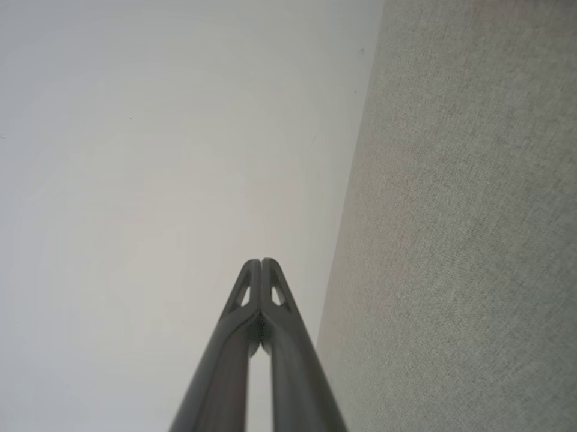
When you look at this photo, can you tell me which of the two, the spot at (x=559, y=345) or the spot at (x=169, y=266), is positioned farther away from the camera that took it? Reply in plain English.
Probably the spot at (x=169, y=266).
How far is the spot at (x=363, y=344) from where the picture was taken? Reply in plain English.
Roughly 32.1 cm.
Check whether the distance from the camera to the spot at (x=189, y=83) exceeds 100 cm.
No
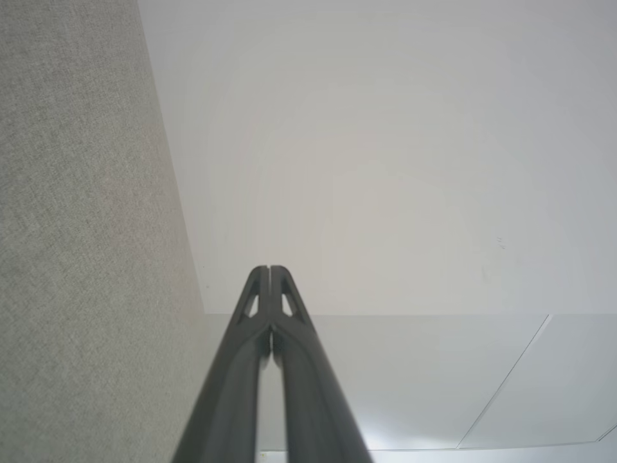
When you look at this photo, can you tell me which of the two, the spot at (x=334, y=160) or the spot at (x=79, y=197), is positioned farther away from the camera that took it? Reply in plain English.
Probably the spot at (x=334, y=160).
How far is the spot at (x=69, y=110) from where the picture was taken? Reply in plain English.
Roughly 17.4 cm.
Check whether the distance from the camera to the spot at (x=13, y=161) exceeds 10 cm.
Yes
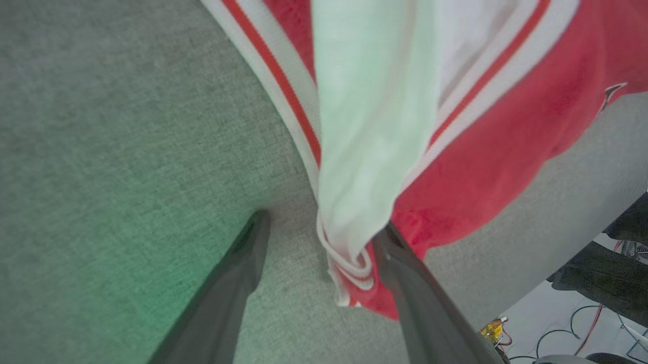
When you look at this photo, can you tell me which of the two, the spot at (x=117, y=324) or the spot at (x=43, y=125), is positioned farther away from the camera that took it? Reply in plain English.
Probably the spot at (x=117, y=324).
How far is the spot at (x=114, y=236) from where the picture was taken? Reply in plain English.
Roughly 8.3 cm.
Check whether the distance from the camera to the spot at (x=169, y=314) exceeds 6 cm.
Yes
